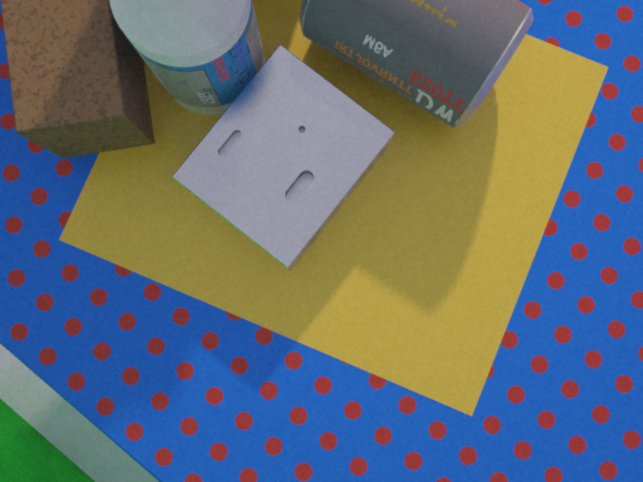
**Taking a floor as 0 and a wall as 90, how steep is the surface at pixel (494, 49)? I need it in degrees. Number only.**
10

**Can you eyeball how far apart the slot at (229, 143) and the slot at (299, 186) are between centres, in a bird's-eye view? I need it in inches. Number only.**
1.8

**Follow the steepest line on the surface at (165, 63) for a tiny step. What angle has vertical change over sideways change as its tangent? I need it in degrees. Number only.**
90

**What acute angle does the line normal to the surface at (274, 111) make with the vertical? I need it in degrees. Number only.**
0

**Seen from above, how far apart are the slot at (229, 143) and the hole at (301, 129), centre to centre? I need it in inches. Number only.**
1.6

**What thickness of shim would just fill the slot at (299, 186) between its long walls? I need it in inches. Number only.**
0.3

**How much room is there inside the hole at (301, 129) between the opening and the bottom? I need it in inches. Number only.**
0.2

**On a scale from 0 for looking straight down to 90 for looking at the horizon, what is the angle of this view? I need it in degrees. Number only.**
5

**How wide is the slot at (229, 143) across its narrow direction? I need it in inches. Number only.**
0.2

